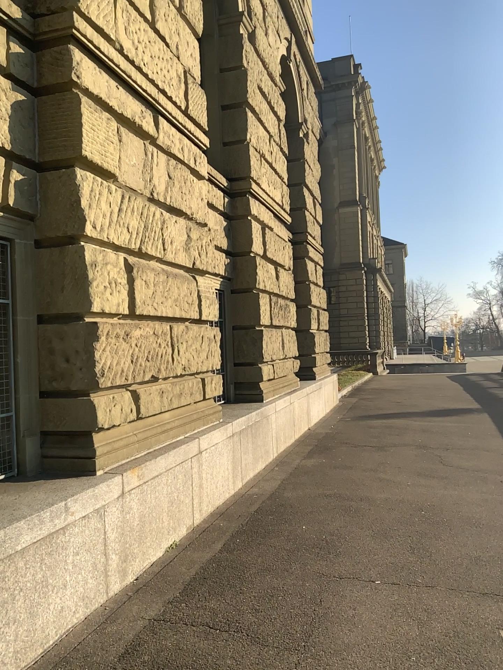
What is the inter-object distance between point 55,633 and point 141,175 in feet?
10.7

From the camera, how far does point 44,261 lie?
367 centimetres

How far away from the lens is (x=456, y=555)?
392 centimetres

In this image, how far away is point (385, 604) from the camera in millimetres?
3246

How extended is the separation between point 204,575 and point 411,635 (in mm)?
1357

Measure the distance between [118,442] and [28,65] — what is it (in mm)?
2584

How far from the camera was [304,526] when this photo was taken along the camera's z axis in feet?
14.9

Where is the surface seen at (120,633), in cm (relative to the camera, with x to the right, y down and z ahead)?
(-69, 162, 294)

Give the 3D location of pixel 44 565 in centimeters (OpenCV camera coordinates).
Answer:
(-104, 120, 281)

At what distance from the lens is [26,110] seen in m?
3.64

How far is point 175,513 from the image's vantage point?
4.21 m

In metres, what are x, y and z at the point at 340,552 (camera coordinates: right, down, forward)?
(0.65, 1.61, 4.00)

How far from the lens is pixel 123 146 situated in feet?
14.2

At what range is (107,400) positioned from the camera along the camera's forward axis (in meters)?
3.77

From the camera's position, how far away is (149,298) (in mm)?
4348

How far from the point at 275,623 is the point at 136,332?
215 centimetres

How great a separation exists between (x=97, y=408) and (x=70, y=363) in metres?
0.34

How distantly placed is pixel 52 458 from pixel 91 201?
68.4 inches
